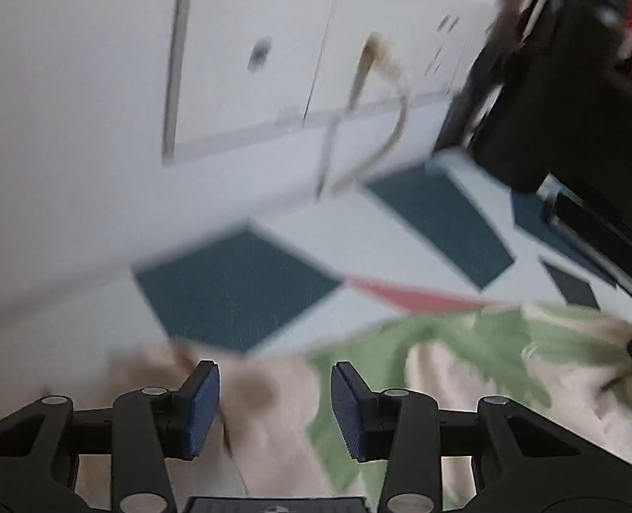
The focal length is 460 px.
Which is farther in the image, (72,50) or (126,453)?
(72,50)

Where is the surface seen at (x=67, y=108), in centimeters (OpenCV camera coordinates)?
(-9.0, -5.5, 14.3)

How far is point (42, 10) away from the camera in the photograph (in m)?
0.111

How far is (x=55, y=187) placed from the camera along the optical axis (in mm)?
160

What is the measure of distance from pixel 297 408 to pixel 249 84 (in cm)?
14.8

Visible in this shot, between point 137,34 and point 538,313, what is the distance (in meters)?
0.297

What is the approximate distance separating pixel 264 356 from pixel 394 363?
2.68 inches

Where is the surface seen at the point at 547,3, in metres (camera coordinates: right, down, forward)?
(0.211, -0.223, 0.321)

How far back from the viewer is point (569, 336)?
28.5 cm

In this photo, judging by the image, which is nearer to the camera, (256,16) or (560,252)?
(256,16)

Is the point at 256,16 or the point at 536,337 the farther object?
the point at 536,337

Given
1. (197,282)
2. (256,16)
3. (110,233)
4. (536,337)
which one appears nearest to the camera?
(256,16)

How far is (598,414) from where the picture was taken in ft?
0.775

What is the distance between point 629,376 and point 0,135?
388 mm

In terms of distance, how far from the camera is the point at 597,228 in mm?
400

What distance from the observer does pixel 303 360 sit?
216 millimetres

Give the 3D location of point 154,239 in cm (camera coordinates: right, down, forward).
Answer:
(-8.2, -0.9, 22.1)

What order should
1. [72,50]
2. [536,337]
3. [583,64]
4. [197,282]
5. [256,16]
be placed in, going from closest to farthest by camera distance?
[72,50] → [256,16] → [197,282] → [536,337] → [583,64]

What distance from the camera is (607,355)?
273 mm

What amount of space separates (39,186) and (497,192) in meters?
0.372

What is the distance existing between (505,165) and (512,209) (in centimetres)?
4.8

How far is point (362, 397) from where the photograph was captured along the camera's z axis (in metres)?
0.101

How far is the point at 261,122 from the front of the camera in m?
0.218
